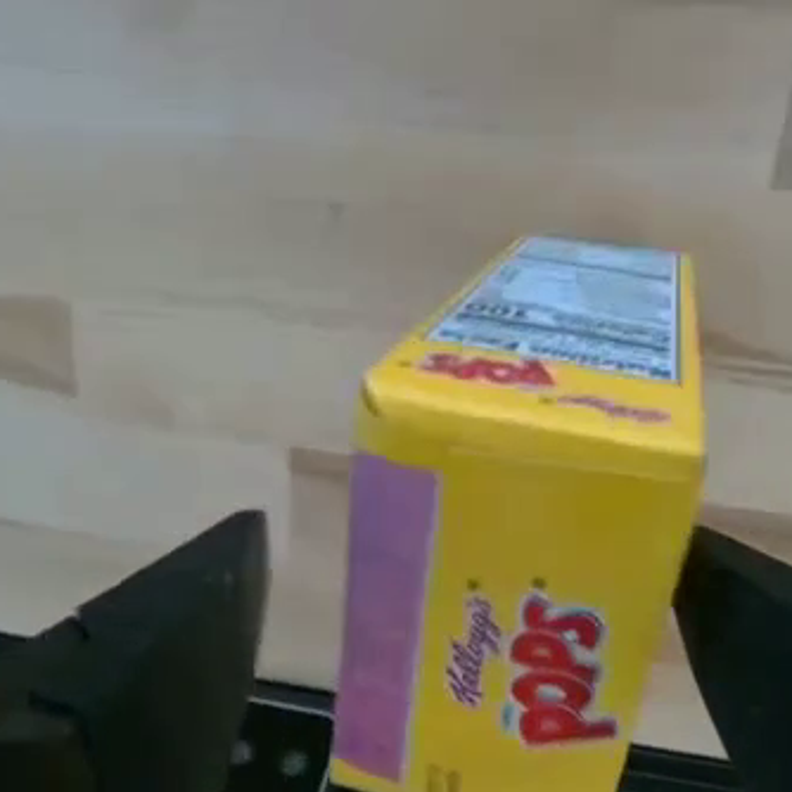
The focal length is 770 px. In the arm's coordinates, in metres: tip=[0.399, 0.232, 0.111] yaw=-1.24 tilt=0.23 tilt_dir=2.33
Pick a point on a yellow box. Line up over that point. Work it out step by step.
Yellow box: pixel (525, 475)
Spot straight below the gripper: (474, 559)
Error right in the picture ≈ 0.006 m
Error up in the picture ≈ 0.018 m
Picture right, in the arm's axes = (cos(yaw), sin(yaw)) = (cos(-1.24), sin(-1.24)) = (0.325, -0.946)
Picture up, in the arm's axes = (-sin(yaw), cos(yaw)) = (0.946, 0.325)
Move = error right · picture right + error up · picture up = 0.006 · (0.325, -0.946) + 0.018 · (0.946, 0.325) = (0.019, 0.000) m
Goal = tip + move = (0.399, 0.232) + (0.019, 0.000) = (0.418, 0.232) m
Length of the move = √(0.019² + 0.000²) = 0.019 m
Lined up already (within 0.02 m)? 0.019 < 0.02, so yes
